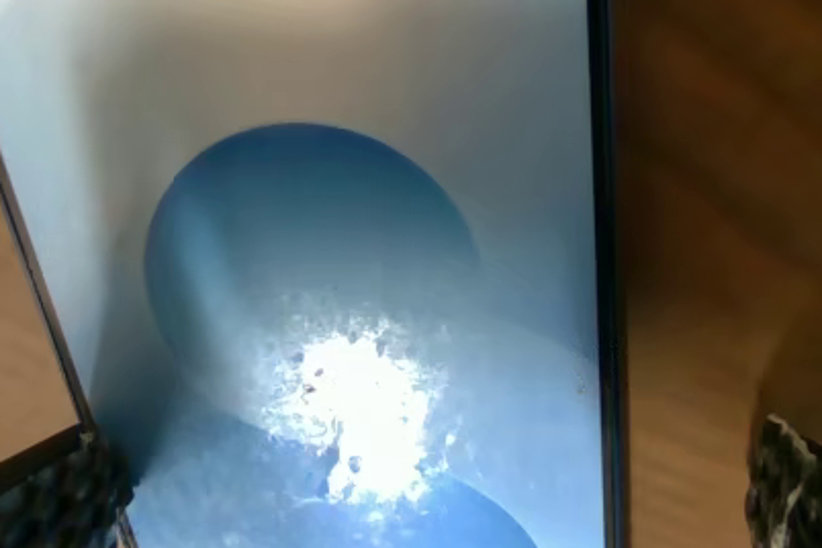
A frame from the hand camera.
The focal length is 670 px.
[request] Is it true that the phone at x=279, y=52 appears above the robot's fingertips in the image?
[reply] Yes.
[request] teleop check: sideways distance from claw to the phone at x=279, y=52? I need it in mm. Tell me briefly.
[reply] 18 mm left or so.
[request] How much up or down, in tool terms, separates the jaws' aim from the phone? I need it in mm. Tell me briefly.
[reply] A correction of 57 mm up.
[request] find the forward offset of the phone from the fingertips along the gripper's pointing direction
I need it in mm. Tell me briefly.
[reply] 9 mm in the pointing direction.
